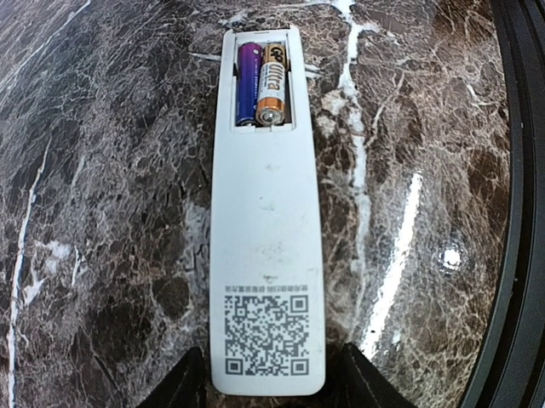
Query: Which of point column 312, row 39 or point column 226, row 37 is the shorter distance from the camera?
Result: point column 226, row 37
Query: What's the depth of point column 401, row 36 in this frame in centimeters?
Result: roughly 13.8 cm
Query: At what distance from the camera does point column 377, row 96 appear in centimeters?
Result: roughly 12.6 cm
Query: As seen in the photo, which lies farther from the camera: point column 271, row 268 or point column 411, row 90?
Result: point column 411, row 90
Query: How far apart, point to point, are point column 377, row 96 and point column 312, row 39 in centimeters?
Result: roughly 5.0 cm
